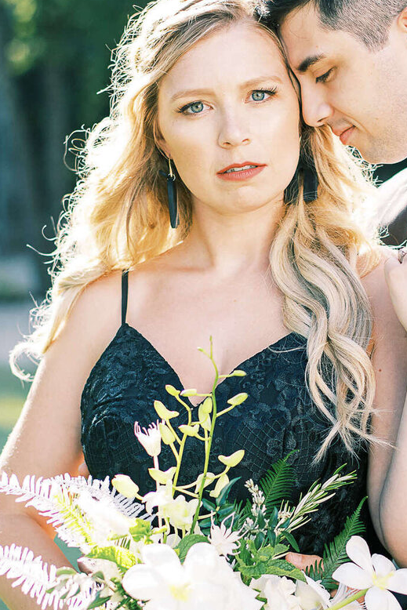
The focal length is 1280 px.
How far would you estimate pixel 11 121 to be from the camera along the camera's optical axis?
24.8 m

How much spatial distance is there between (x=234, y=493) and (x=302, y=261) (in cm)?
59

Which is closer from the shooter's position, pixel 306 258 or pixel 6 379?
pixel 306 258

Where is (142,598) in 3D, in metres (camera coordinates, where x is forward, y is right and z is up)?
(2.00, -0.10, -0.46)

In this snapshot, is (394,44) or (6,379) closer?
(394,44)

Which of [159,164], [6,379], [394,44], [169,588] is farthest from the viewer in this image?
[6,379]

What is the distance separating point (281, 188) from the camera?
3.01m

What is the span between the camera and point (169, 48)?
9.77 ft

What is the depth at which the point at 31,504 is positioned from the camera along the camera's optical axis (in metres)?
2.35

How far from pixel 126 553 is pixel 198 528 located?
0.14 meters

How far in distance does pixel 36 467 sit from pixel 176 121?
2.87 ft

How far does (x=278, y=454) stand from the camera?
282 cm

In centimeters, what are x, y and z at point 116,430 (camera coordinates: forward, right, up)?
(289, -20, -29)

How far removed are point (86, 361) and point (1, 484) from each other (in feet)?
2.43

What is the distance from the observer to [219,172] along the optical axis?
2956 millimetres

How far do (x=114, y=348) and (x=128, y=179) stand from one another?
48 cm

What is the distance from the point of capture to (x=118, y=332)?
3072 millimetres

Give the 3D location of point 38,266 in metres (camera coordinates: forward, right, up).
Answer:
(22.72, -2.88, 0.65)

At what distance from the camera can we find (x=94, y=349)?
3.09m

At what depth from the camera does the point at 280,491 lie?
251 cm

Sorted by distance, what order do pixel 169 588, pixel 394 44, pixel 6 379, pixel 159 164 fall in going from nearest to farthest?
pixel 169 588 → pixel 394 44 → pixel 159 164 → pixel 6 379

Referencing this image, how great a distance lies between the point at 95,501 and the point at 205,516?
197 mm

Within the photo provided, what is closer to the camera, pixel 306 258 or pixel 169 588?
pixel 169 588
